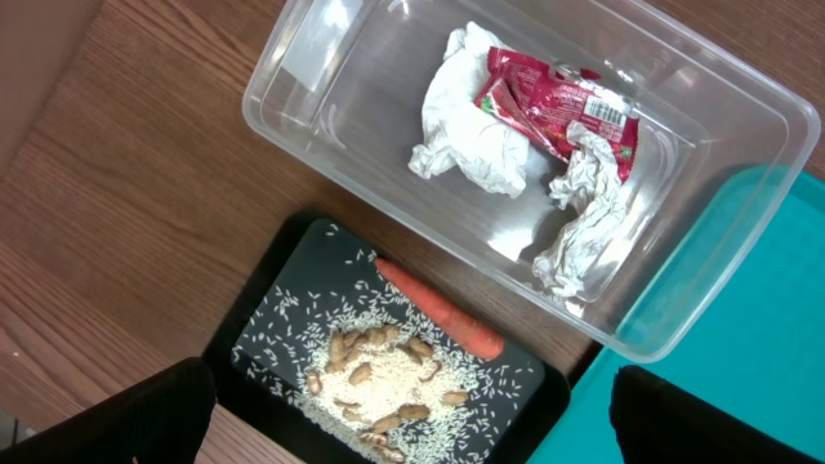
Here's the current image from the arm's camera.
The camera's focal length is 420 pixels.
[request] How big is the sideways gap from the hand to the black tray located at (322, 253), and which way? Round it.
[reply] 3 inches to the left
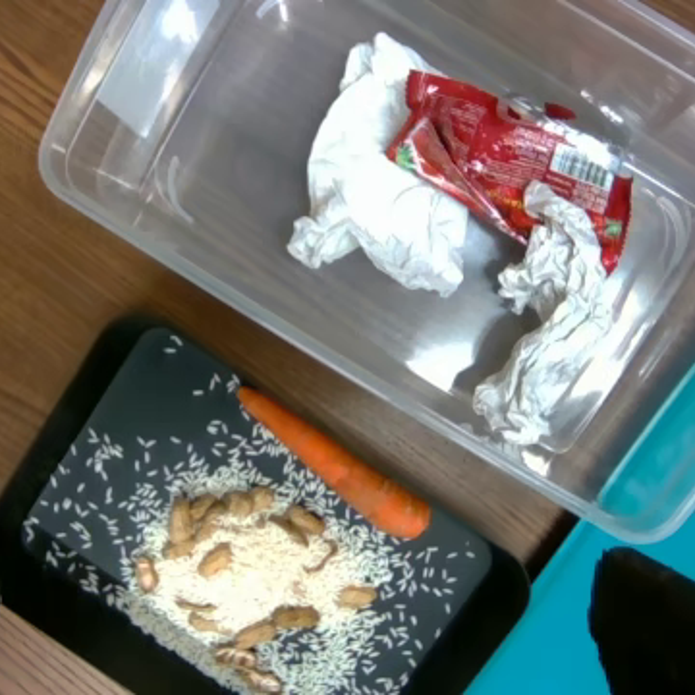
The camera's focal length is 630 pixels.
[request] How big is the sideways gap from the hand to the black tray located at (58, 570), and which way? Round it.
[reply] 6 inches to the left
